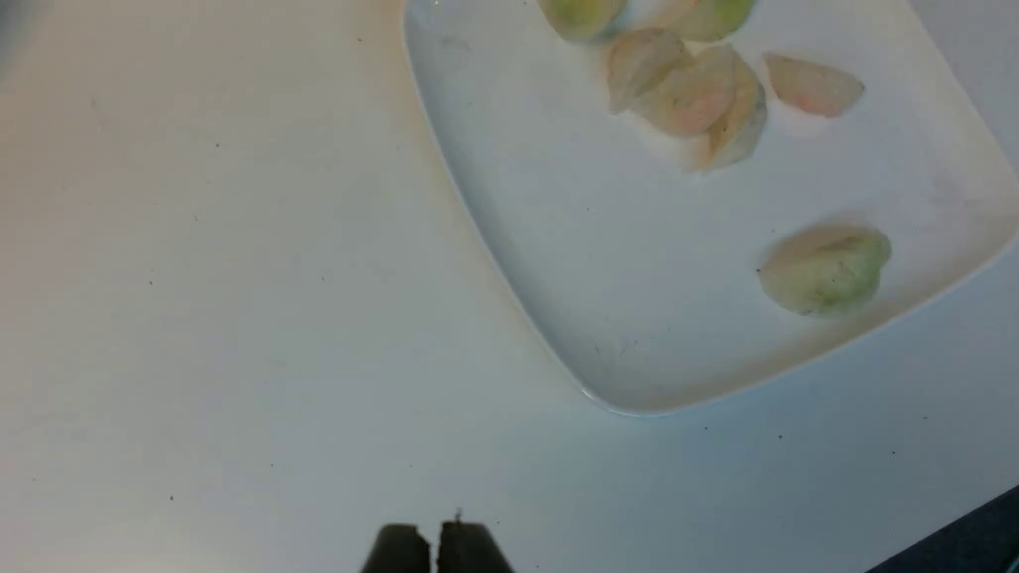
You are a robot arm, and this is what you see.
Q1. What's the overall length of the pale green dumpling at (x=820, y=283)?
1. 0.11 m
2. 0.06 m
A1. 2.

Q2. What's the overall length of the whitish dumpling at (x=815, y=86)?
1. 0.01 m
2. 0.04 m
3. 0.02 m
A2. 2.

Q3. Tell me the distance between the camera and the pale green dumpling at (x=820, y=283).
1. 0.40 m
2. 0.74 m
3. 0.21 m
4. 0.11 m
A3. 1.

Q4. Give me the range from the camera to the whitish dumpling at (x=815, y=86).
1. 1.12 m
2. 1.81 m
3. 0.42 m
4. 0.69 m
A4. 3.

Q5. Please work out how wide the pale green dumpling at (x=820, y=283) is.
1. 0.03 m
2. 0.05 m
A5. 1.

Q6. If you measured straight from the whitish dumpling at (x=815, y=86) to the pale green dumpling at (x=820, y=283) with a ruler, what would you get?
1. 0.05 m
2. 0.10 m
A6. 2.

